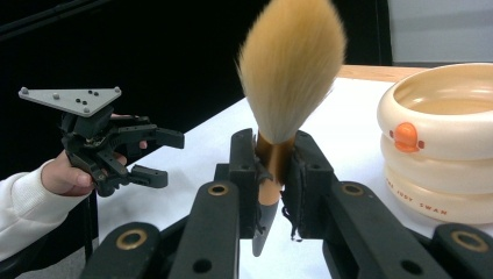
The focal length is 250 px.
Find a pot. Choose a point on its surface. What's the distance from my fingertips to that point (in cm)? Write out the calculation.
Where the fingertips would meet: pixel (266, 154), depth ≈ 11.2 cm
Pot: pixel (441, 140), depth ≈ 16.2 cm
Ahead = object depth - fingertip depth = 16.2 - 11.2 = 5.0 cm
Right of the fingertips ≈ 11.8 cm
Down from the fingertips ≈ -0.6 cm
Total distance = √(ahead² + right² + down²) = √(5.0² + 11.8² + (-0.6)²) = 12.8 cm
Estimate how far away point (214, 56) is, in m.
1.148
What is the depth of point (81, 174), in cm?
27.9
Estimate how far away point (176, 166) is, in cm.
44.2
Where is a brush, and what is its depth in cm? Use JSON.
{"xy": [290, 64], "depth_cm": 6.7}
